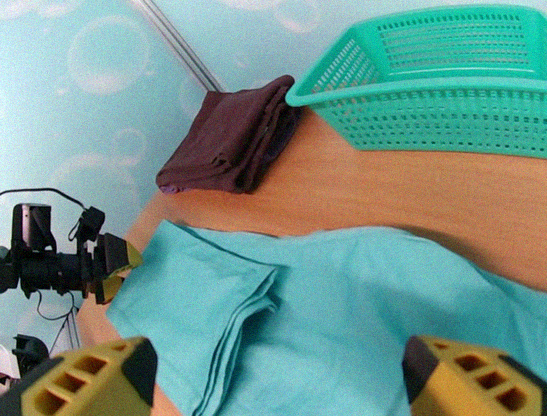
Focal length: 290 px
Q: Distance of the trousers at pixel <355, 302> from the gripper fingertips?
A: 0.136 m
